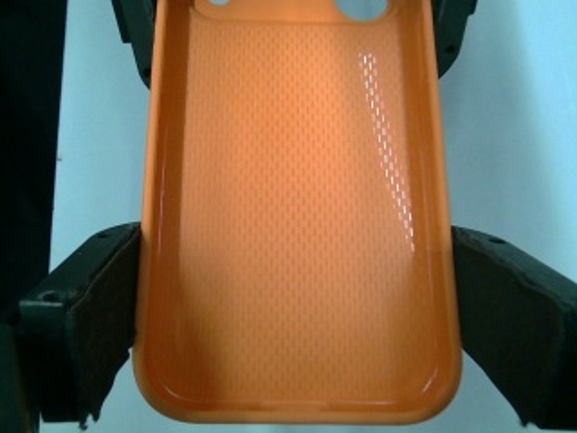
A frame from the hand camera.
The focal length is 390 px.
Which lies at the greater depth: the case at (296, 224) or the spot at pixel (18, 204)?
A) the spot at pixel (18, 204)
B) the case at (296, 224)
A)
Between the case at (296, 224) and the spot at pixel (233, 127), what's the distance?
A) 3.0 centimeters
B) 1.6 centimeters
A)
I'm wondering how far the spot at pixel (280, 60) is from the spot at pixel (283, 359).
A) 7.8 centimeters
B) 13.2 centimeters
A)
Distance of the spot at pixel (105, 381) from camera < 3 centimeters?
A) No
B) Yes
A)
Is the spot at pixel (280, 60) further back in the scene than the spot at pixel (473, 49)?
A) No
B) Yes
A)
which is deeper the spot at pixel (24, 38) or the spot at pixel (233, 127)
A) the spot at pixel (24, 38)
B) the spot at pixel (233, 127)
A)
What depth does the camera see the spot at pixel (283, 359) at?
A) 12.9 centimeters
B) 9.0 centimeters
B)
